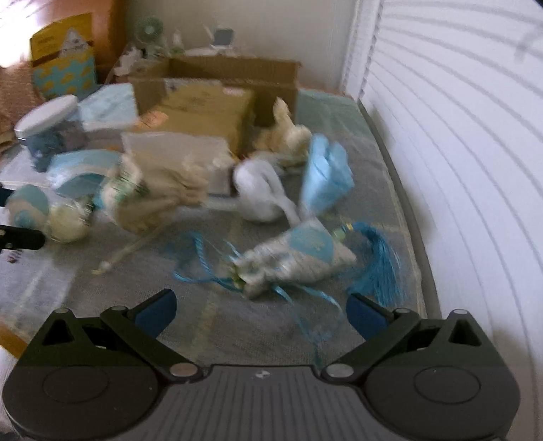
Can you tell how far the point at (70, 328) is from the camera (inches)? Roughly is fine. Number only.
2
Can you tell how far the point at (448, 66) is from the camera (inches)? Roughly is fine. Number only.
7
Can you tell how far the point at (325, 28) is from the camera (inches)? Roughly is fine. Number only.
31
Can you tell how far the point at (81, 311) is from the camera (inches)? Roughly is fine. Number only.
6
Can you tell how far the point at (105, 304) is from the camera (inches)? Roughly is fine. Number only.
6
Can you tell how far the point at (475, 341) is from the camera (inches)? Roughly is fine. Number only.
2
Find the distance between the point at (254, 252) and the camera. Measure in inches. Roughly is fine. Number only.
6
